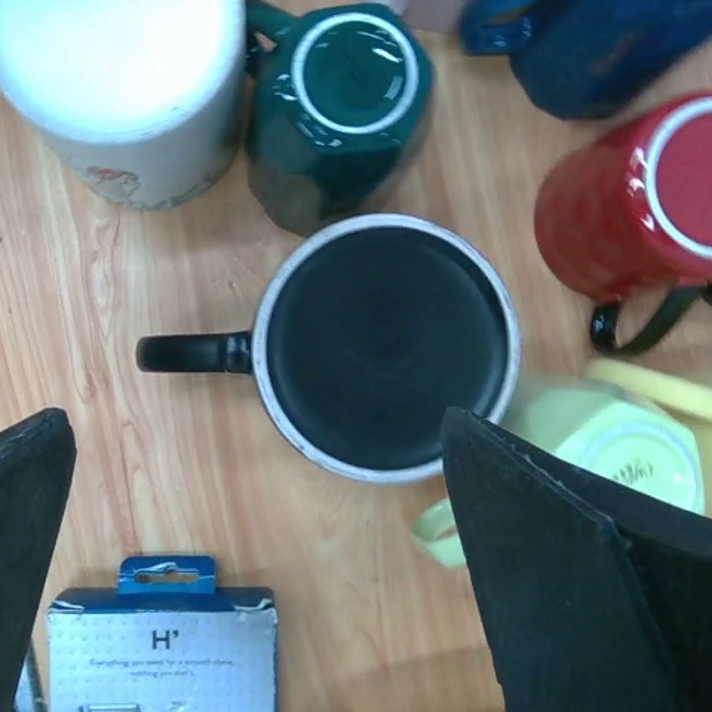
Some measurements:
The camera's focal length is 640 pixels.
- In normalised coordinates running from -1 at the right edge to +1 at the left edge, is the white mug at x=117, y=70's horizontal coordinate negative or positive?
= positive
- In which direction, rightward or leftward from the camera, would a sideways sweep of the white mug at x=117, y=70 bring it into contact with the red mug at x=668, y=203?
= rightward
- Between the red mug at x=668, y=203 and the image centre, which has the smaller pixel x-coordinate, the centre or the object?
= the centre
